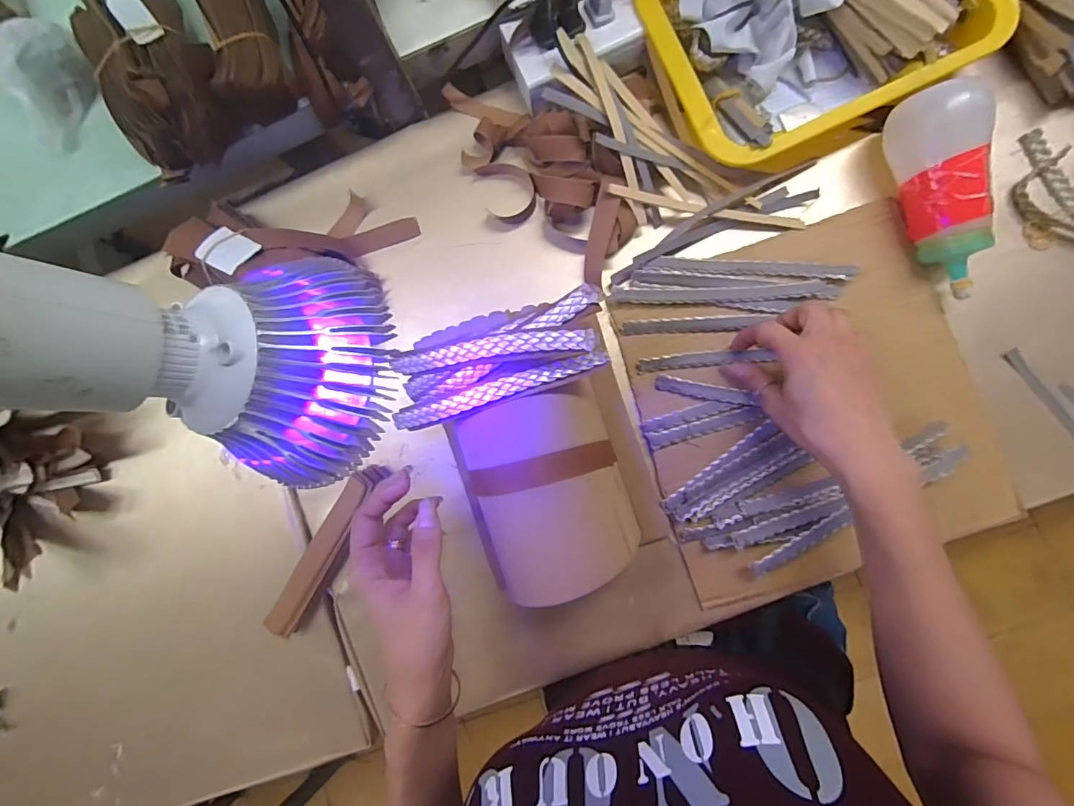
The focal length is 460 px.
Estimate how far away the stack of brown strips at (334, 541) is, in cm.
43.1
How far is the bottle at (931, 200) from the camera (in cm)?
36.6
